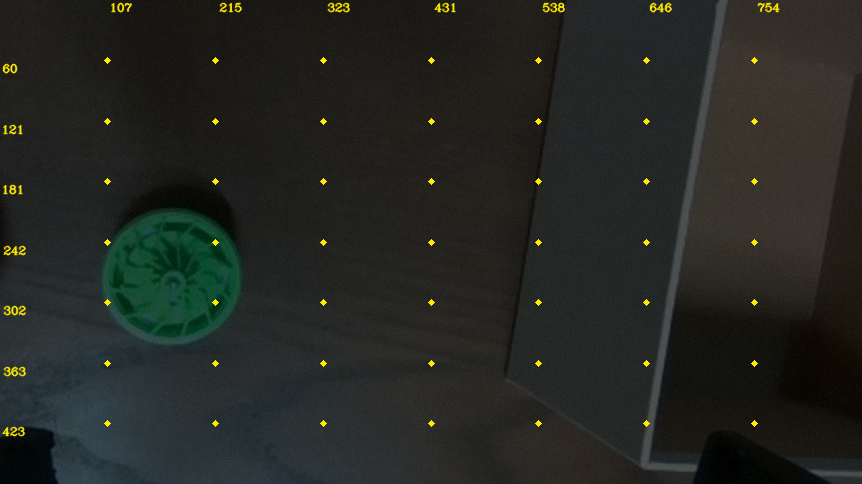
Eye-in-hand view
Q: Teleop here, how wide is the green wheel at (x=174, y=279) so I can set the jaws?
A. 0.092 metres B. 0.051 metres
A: B. 0.051 metres
